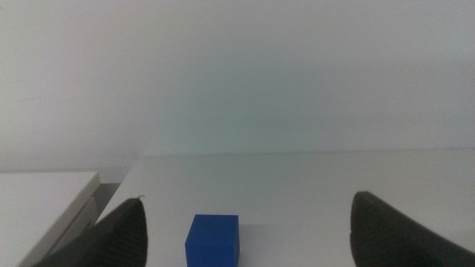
How big a vertical shift, in the end effector's frame, aims the gripper at the blue cube? Measure in cm. Digits only. Count down as positive.
14.7

Does the end effector need a leftward or rightward shift to align with the blue cube?
left

Robot, how far forward along the approach axis is the blue cube from your fingertips? Measure in cm. Digits only.
17.6

